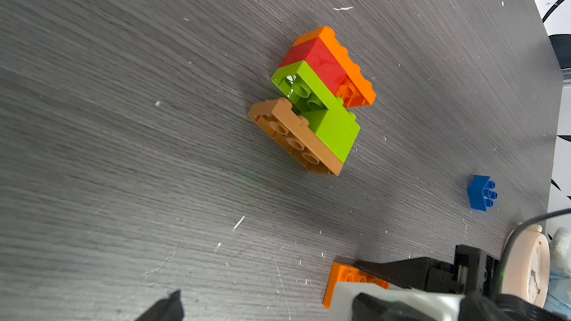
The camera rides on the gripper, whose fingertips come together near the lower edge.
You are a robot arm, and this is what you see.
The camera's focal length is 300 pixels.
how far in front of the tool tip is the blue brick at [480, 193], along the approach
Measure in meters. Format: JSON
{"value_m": 0.257}

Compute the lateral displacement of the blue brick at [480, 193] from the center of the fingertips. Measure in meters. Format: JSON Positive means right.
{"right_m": 0.215}

